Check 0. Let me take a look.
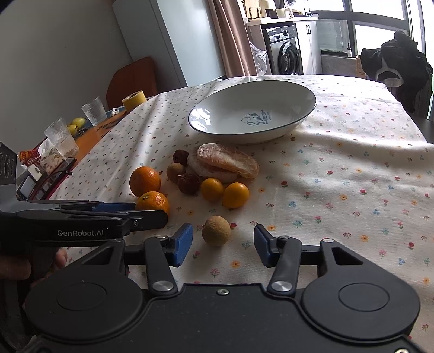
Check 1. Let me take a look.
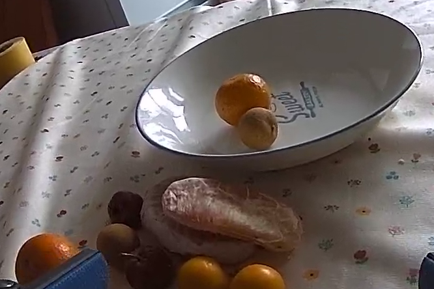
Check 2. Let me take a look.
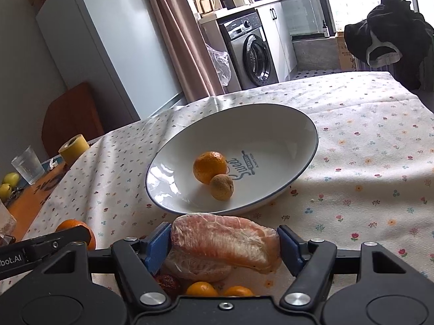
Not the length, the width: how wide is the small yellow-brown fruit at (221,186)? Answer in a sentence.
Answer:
Side to side, the width of the small yellow-brown fruit at (221,186) is about 2.6 cm.
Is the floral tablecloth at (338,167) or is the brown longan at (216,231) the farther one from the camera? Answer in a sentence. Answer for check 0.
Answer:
Out of the floral tablecloth at (338,167) and the brown longan at (216,231), the one further from the camera is the floral tablecloth.
